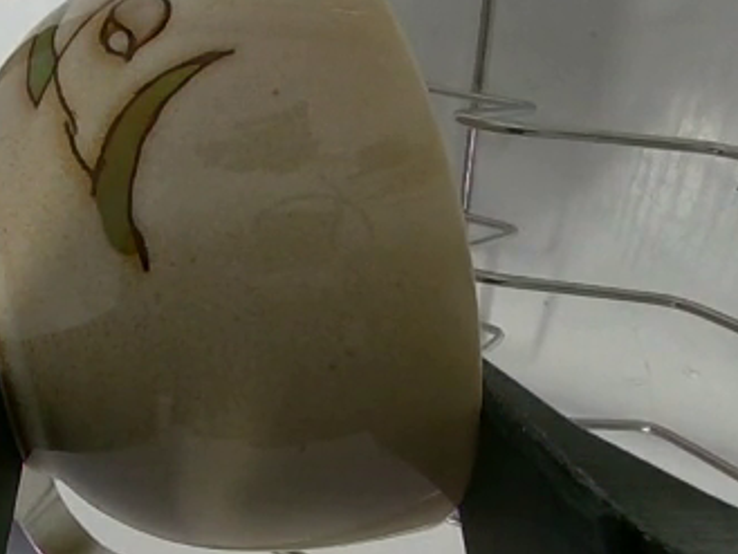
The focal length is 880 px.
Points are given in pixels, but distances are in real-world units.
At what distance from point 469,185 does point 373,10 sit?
13.4 centimetres

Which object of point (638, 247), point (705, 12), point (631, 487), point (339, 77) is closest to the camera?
point (631, 487)

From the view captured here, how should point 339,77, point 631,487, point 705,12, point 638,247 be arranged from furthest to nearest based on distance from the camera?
point 638,247, point 705,12, point 339,77, point 631,487

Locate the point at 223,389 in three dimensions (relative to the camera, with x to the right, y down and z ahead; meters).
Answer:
(-0.019, 0.014, 0.111)

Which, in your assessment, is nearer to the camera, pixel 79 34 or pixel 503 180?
pixel 79 34

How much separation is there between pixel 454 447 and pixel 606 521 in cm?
3.9

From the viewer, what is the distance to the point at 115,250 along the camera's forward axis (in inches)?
4.32

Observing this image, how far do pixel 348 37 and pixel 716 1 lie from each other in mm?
124

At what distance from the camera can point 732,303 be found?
23.3 cm

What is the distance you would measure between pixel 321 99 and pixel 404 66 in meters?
0.01

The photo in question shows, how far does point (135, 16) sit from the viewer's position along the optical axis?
4.61 inches

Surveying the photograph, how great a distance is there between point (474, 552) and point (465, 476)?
0.64 inches

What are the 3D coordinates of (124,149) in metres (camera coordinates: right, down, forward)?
(-0.031, -0.016, 0.110)

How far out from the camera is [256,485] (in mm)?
117

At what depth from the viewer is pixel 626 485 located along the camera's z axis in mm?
93

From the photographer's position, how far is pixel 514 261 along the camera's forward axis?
254 mm

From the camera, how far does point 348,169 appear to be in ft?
0.36

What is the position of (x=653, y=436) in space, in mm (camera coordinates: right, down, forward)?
(80, 45, 259)

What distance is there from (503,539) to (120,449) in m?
0.05

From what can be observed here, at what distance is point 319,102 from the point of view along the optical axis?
11.2cm

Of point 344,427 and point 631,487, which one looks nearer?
point 631,487

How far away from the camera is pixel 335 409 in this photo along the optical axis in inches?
4.45
